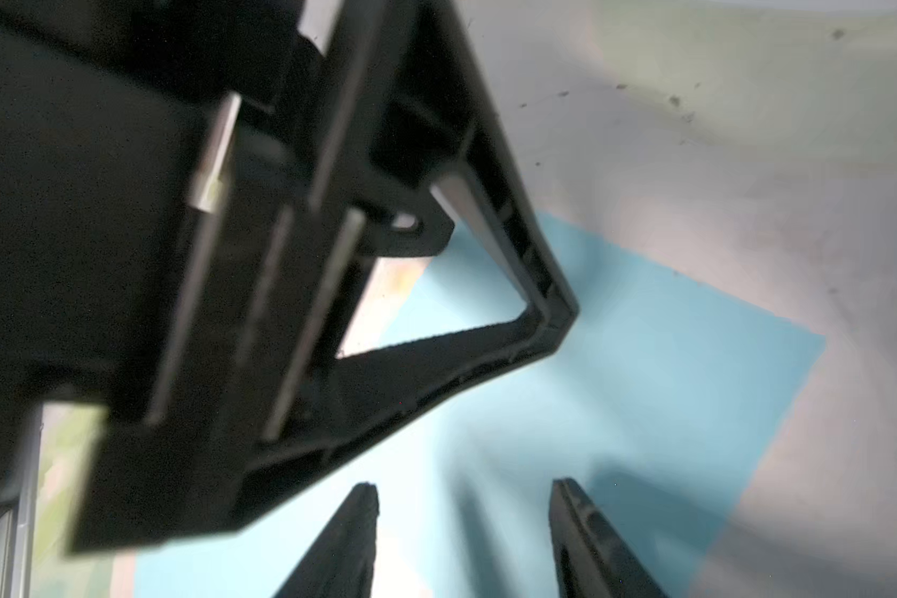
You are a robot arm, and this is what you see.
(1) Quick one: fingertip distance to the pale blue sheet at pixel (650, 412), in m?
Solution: 0.058
